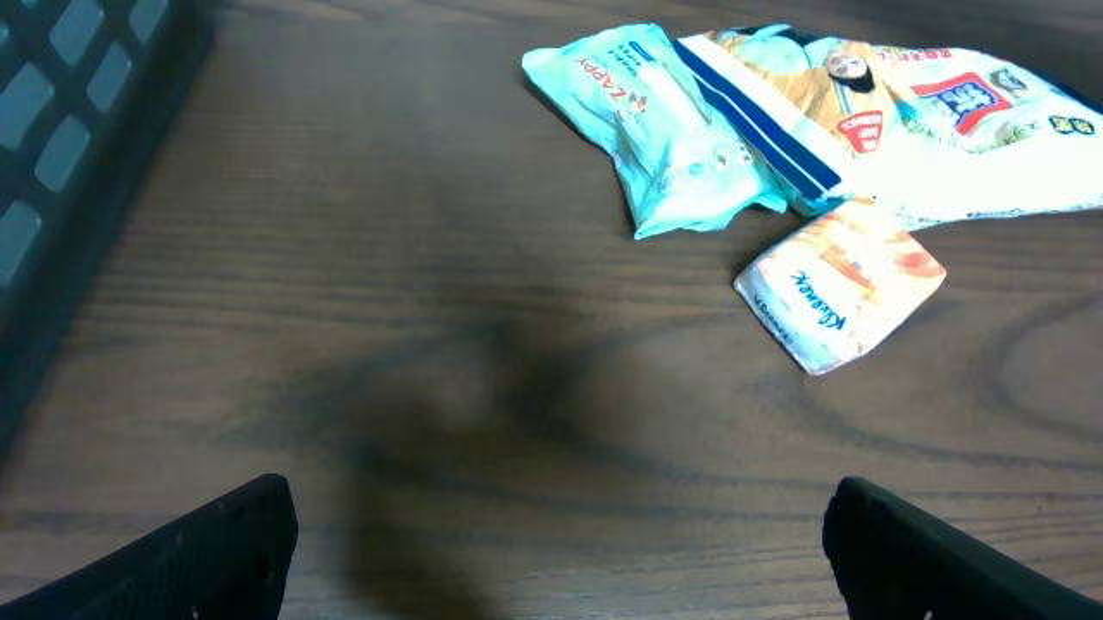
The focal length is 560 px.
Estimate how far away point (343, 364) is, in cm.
22.1
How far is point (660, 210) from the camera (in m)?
0.248
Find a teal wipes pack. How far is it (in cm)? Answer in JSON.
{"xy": [664, 119], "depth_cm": 25.5}
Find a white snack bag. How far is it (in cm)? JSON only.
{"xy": [933, 119], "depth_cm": 26.3}
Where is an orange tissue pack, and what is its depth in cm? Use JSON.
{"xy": [841, 283], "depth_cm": 23.5}
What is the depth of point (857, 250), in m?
0.241
